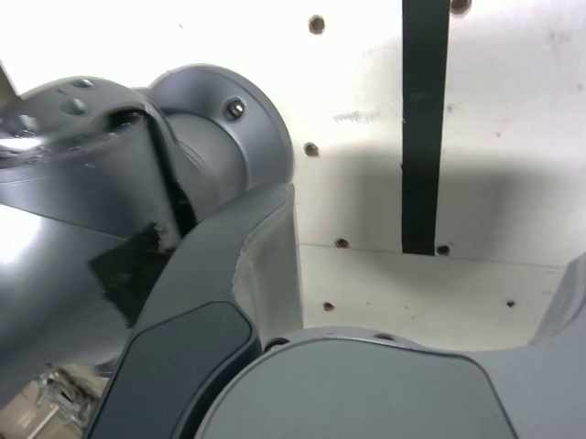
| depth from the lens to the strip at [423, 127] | 7.3 inches |
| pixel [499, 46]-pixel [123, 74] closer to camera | pixel [499, 46] |
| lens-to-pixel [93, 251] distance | 4.9 inches |
